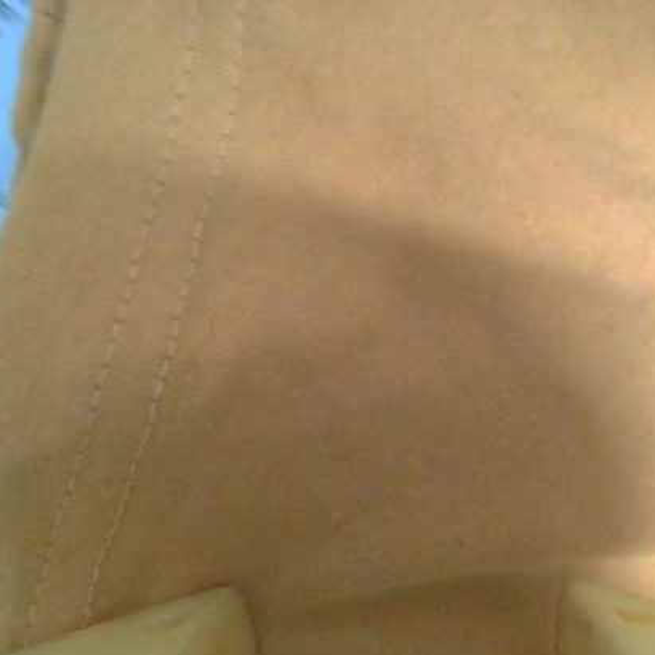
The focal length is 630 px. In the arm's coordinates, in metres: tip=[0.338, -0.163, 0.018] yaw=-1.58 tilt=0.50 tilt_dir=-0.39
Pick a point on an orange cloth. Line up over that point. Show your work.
Orange cloth: at (399, 401)
Going straight down, the gripper lands at: (398, 610)
Offset right in the picture ≈ 0.000 m
Offset up in the picture ≈ 0.032 m
Picture right, in the arm's axes = (cos(yaw), sin(yaw)) = (cos(-1.58), sin(-1.58)) = (-0.009, -1.000)
Picture up, in the arm's axes = (-sin(yaw), cos(yaw)) = (1.000, -0.009)
Move = offset right × picture right + offset up × picture up = 0.000 × (-0.009, -1.000) + 0.032 × (1.000, -0.009) = (0.032, 0.000) m
New position = tip + move = (0.338, -0.163) + (0.032, 0.000) = (0.370, -0.163) m
Length of the move = √(0.032² + 0.000²) = 0.032 m
Lined up before the move (within 0.02 m)? 0.032 ≥ 0.02, so no
